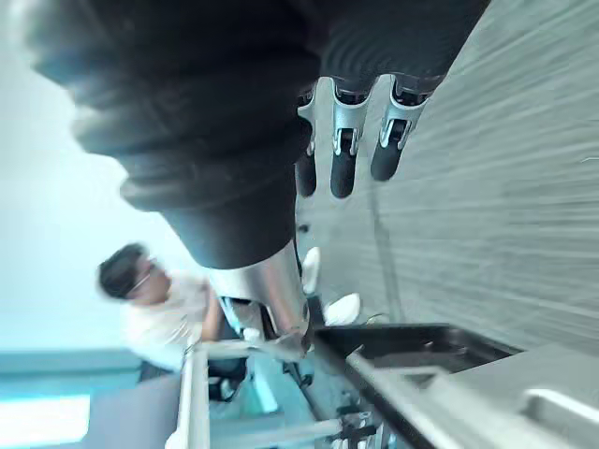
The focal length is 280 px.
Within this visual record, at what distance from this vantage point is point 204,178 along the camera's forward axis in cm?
6.6

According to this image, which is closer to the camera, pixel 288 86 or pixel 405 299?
pixel 288 86

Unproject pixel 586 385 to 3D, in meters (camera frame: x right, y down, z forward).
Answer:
(0.227, 0.116, 0.210)

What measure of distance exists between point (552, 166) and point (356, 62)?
808mm

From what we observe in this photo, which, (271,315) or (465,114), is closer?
(271,315)

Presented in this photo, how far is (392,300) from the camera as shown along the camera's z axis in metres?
1.092

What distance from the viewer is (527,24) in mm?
676

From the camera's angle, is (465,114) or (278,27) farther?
(465,114)

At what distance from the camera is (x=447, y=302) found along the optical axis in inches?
33.80

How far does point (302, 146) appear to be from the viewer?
7.3 centimetres

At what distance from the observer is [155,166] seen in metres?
0.063

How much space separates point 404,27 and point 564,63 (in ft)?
2.800

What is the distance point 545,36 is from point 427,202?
1.615ft

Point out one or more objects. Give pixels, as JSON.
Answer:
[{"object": "person", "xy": [162, 311]}]

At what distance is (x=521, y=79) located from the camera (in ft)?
2.261

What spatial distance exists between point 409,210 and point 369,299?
445 mm

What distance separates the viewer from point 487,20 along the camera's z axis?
2.563 ft

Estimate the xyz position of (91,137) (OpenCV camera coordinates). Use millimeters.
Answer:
(-43, -21, 61)
